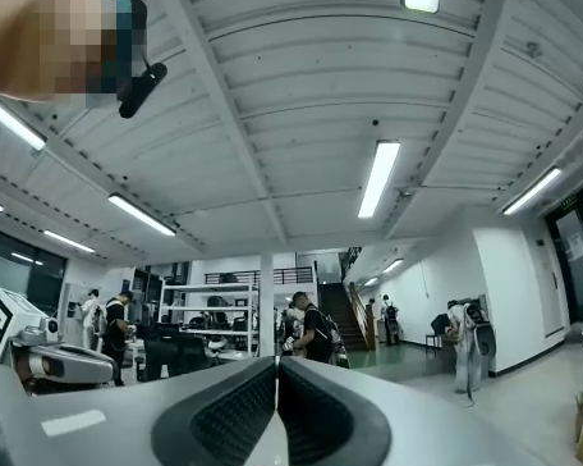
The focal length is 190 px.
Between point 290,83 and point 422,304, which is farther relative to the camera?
point 422,304

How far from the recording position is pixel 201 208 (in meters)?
2.93

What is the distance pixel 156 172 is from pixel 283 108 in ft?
5.62

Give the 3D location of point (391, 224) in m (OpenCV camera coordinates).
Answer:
(1.819, -0.187, 3.347)

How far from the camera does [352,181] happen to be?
2.57 m

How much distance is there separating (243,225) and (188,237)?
1254 millimetres

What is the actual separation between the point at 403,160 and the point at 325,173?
0.98 m

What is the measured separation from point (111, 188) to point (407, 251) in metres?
6.23

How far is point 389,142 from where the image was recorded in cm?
151.5

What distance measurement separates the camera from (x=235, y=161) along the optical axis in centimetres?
218.5

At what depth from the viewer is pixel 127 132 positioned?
1554 millimetres

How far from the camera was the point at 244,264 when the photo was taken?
245.97 inches

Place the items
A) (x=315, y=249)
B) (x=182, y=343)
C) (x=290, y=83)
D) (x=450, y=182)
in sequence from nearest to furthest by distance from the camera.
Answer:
(x=290, y=83) → (x=182, y=343) → (x=450, y=182) → (x=315, y=249)

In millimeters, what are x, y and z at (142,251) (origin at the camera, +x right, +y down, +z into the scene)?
(-3935, 373, 4317)

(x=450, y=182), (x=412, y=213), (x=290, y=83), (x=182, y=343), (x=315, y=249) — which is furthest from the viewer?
(x=315, y=249)

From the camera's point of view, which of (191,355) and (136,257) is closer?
(191,355)

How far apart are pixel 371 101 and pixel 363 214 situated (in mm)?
1352

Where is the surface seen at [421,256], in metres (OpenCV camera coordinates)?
(3.104, 0.478, 4.151)

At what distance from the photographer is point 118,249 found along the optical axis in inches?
154.76

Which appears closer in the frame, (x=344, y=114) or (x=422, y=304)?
(x=344, y=114)

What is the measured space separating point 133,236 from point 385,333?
695.5cm

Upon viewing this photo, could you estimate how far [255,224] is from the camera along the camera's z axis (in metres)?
3.54

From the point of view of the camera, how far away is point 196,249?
396.3cm
